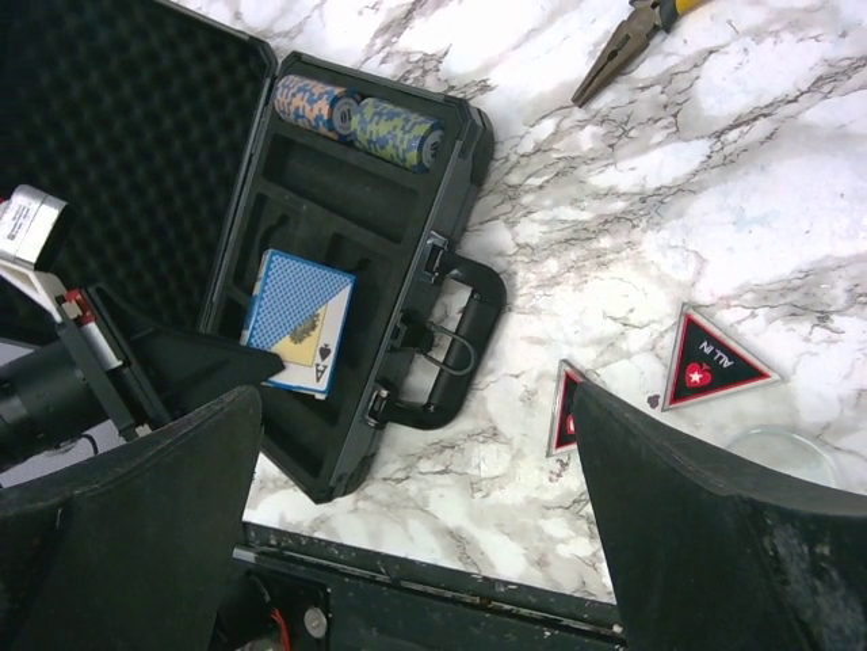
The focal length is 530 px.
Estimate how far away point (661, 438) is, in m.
0.100
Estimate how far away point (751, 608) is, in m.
0.066
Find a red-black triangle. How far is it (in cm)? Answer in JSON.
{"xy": [711, 366], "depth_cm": 31.8}
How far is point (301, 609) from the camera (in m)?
0.519
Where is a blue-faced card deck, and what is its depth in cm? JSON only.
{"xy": [295, 318], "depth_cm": 36.9}
